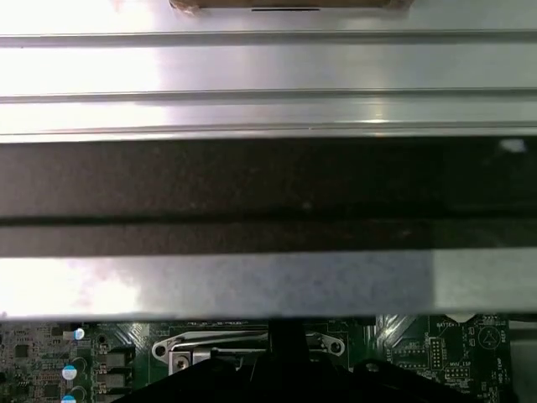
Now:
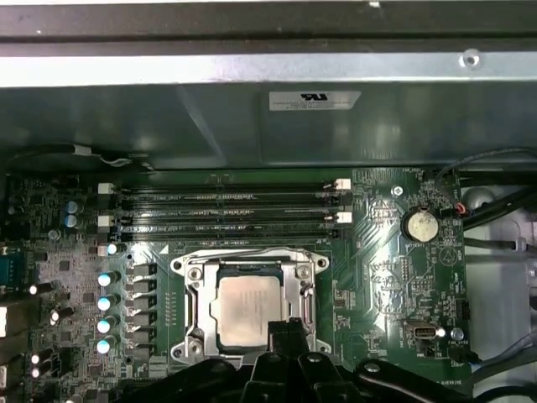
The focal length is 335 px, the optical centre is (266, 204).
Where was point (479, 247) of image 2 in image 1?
[524, 321]
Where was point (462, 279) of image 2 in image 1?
[507, 365]
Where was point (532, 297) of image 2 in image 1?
out of view
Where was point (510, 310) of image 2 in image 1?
out of view
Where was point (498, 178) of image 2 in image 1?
out of view
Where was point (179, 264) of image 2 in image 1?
[162, 350]
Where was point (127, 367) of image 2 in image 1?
out of view
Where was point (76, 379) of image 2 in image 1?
out of view
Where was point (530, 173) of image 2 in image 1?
out of view
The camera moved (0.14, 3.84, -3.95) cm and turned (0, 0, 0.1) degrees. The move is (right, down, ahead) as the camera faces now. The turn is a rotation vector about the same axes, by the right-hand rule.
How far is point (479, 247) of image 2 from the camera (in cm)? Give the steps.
Match in image 1: (524, 321)
Lens distortion: small
Corrected for the turn = (524, 321) rotated by (0, 0, -0.1) degrees = (524, 321)
Parallax in y = 321 - 247 = 74 px
Pixels from centre = 321 - 204 = 117 px
Depth = (focal length · move down - pixels from centre · move ahead) / parallax = (335 · 3.84 - 117 · (-3.95)) / 74 = (1286.4 - (-462.15)) / 74 = 1748.55 / 74 = 23.6 cm
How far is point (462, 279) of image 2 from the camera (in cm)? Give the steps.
Match in image 1: (507, 365)
Lens distortion: small
Corrected for the turn = (507, 365) rotated by (0, 0, -0.1) degrees = (507, 365)
Parallax in y = 365 - 279 = 86 px
Pixels from centre = 365 - 204 = 161 px
Depth = (focal length · move down - pixels from centre · move ahead) / parallax = (335 · 3.84 - 161 · (-3.95)) / 86 = (1286.4 - (-635.95)) / 86 = 1922.35 / 86 = 22.4 cm
